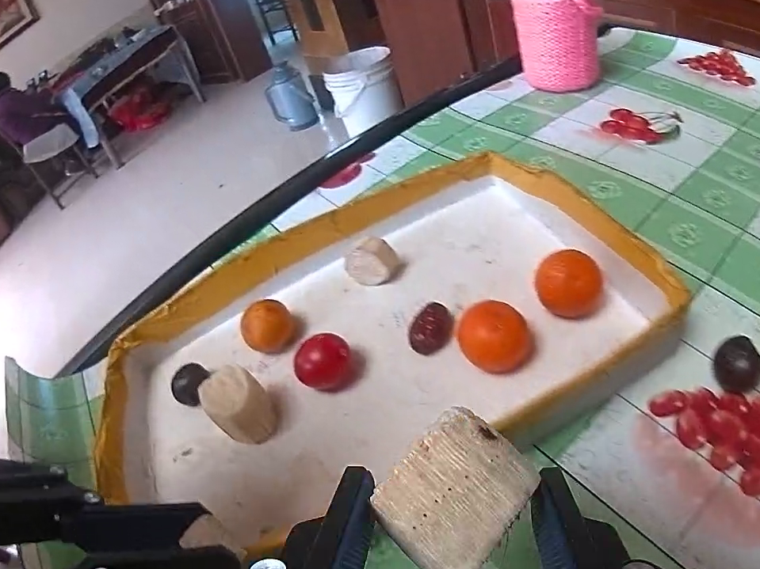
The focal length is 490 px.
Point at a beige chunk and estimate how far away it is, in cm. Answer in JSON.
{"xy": [452, 495], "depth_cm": 9.9}
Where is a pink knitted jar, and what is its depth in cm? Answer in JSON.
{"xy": [554, 28], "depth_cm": 35.8}
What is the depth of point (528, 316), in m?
0.261
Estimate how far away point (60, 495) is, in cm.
12.9
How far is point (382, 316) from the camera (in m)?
0.283
